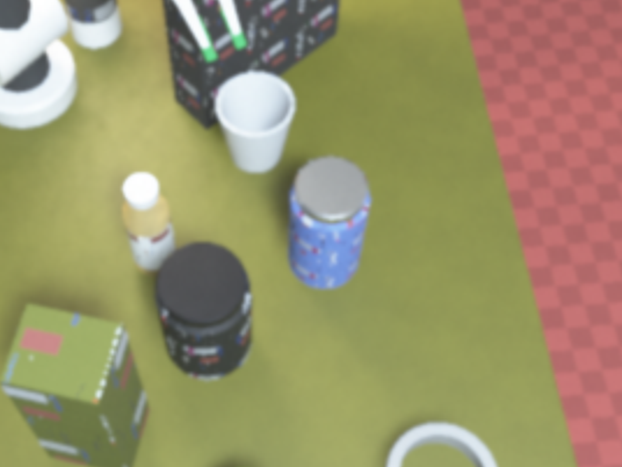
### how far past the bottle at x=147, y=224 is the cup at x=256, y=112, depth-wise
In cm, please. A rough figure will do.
15

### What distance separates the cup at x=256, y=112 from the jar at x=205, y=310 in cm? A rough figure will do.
30

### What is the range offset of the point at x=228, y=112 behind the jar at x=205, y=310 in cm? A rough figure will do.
20

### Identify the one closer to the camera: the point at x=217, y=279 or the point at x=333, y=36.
point at x=217, y=279

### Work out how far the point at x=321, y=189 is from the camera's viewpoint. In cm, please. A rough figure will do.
88

